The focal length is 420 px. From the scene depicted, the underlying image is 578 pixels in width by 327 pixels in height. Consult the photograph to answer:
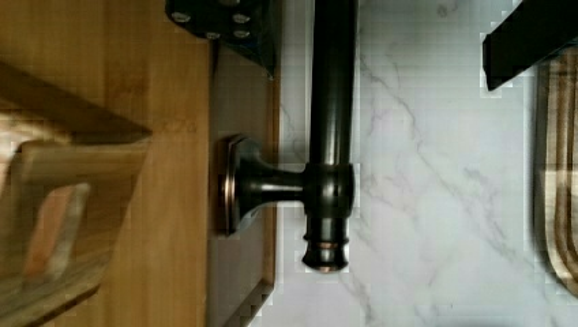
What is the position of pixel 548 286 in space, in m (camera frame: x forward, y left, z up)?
(0.269, -0.162, -0.082)

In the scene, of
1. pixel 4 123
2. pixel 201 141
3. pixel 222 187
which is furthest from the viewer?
pixel 222 187

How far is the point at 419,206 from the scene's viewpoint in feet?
0.927

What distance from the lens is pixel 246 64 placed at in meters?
0.224

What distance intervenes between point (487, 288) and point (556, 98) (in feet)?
0.416

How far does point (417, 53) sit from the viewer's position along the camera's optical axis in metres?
0.274

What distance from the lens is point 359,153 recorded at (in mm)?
288

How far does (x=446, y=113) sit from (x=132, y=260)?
0.205 metres

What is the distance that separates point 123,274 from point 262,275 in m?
0.111

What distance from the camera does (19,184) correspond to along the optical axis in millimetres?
124

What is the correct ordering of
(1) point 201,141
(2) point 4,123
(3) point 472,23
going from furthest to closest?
1. (3) point 472,23
2. (1) point 201,141
3. (2) point 4,123

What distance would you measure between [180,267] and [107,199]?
0.042 metres

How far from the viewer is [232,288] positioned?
0.220m

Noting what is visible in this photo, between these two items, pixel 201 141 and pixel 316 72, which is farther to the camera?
pixel 316 72

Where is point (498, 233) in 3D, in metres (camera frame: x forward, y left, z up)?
(0.273, -0.131, -0.048)

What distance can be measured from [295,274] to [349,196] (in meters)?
0.117

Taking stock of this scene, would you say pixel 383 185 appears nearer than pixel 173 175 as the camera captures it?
No

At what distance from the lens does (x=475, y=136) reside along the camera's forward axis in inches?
10.68

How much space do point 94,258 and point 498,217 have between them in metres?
0.235

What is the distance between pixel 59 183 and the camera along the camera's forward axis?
0.139 meters

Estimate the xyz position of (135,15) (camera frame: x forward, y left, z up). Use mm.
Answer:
(177, 67, 60)

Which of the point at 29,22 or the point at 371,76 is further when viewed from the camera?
the point at 371,76

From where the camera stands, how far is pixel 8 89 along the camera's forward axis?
0.155 meters
